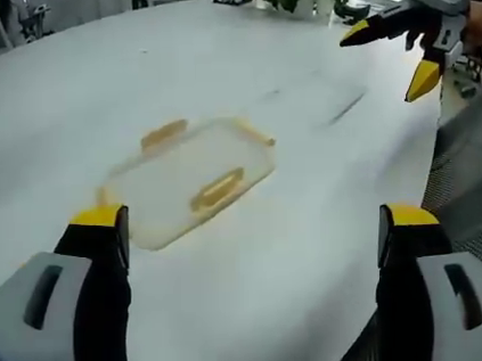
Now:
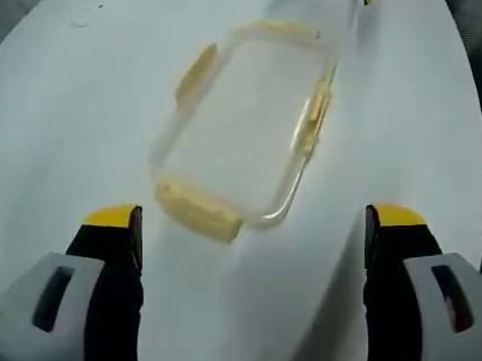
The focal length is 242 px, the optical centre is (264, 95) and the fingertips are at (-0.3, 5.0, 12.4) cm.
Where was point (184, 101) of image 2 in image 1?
[146, 149]
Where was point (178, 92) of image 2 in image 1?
[143, 141]
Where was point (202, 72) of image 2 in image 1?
[168, 134]
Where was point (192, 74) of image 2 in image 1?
[160, 133]
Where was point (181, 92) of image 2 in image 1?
[147, 142]
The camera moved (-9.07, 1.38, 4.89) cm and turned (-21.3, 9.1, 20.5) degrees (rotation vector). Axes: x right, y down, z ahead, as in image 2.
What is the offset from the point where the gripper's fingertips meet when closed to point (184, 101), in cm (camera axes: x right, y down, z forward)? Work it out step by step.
Match in image 1: (146, 149)
Lens distortion: too large to triangulate
Depth ≈ 18.2 cm
Right of the camera ≈ -6.3 cm
Down from the camera ≈ 0.5 cm
From the fingertips = (right, down, depth) - fingertips = (-6.3, 0.5, 18.2) - (-0.3, 5.0, 12.4) = (-6.0, -4.5, 5.8) cm
Between the fingers? no
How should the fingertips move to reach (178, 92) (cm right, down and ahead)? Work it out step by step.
Match in image 1: (143, 141)
Lens distortion: too large to triangulate
Depth ≈ 17.2 cm
Right of the camera ≈ -6.4 cm
Down from the camera ≈ -0.2 cm
From the fingertips = (right, down, depth) - fingertips = (-6.4, -0.2, 17.2) - (-0.3, 5.0, 12.4) = (-6.1, -5.2, 4.8) cm
Between the fingers? no
